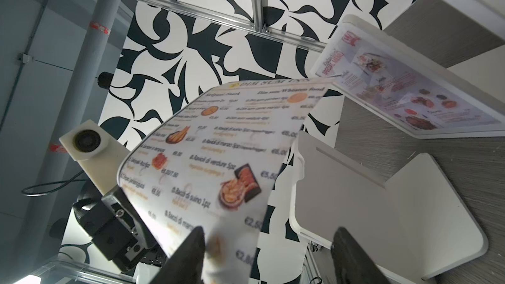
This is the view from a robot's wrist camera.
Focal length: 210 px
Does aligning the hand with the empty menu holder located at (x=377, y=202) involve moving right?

yep

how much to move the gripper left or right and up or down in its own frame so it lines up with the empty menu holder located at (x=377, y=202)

16.1 centimeters to the right and 18.0 centimeters down

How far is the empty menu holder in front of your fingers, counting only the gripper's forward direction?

18.4 centimeters

